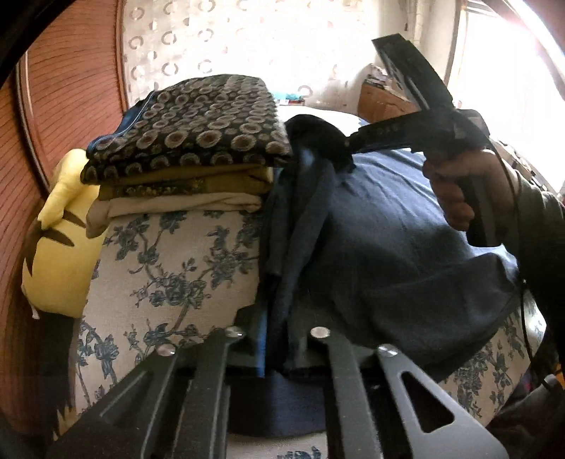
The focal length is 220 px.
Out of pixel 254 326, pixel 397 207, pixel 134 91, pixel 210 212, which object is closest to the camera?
pixel 254 326

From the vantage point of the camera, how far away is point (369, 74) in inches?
64.53

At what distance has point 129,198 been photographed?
151 mm

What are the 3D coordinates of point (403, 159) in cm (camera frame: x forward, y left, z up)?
(27.5, -19.2, 11.8)

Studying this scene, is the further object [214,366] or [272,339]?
[272,339]

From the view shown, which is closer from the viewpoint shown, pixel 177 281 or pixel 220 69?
pixel 177 281

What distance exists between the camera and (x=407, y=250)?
5.96 inches

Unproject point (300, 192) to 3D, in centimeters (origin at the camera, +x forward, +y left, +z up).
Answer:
(15.4, -1.7, 3.3)

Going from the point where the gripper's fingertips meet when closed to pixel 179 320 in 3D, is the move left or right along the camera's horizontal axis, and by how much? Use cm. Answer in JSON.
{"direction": "left", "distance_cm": 5.6}

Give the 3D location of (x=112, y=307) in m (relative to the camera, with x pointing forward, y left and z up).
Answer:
(0.106, 0.106, -0.044)

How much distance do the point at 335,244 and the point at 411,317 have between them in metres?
0.073

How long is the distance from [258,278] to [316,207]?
0.201 feet

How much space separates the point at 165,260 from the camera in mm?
137

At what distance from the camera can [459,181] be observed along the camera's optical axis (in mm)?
125

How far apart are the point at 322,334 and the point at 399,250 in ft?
0.360

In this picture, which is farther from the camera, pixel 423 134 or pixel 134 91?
pixel 134 91

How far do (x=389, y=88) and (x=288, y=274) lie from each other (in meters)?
2.158

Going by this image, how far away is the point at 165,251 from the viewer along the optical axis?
141 mm

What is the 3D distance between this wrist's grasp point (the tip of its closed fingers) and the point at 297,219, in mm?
51

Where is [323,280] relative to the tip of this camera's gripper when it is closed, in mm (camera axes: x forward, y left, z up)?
(1, -29, 9)

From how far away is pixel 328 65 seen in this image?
152.6 centimetres

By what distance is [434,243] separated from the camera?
0.160m

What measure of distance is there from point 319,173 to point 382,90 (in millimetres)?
2106

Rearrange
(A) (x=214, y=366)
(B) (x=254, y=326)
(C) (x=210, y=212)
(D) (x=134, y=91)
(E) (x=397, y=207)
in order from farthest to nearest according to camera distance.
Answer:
1. (D) (x=134, y=91)
2. (E) (x=397, y=207)
3. (C) (x=210, y=212)
4. (B) (x=254, y=326)
5. (A) (x=214, y=366)

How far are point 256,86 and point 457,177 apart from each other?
0.265 m

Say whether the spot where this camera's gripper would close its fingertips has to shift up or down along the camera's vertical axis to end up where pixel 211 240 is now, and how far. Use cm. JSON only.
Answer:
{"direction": "up", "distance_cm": 3.3}

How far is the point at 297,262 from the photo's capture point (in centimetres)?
12.5
